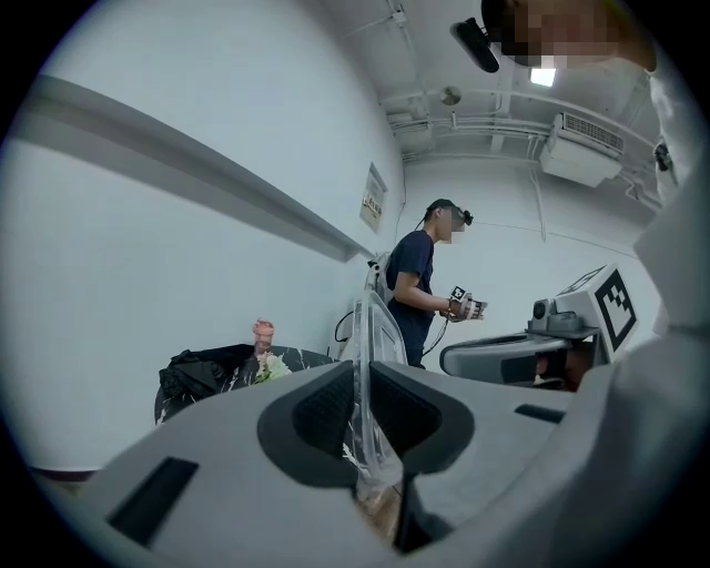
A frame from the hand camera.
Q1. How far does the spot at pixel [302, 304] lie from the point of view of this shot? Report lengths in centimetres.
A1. 106.8 centimetres.

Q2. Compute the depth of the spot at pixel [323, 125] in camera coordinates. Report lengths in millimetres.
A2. 750 millimetres.

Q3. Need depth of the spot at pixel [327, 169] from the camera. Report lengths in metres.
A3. 0.865 metres.

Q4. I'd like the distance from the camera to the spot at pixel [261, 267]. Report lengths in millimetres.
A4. 783 millimetres.

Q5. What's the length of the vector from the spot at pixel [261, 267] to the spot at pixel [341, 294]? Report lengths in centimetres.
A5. 75.7 centimetres.

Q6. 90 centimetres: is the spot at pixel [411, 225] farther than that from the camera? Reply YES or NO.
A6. YES.

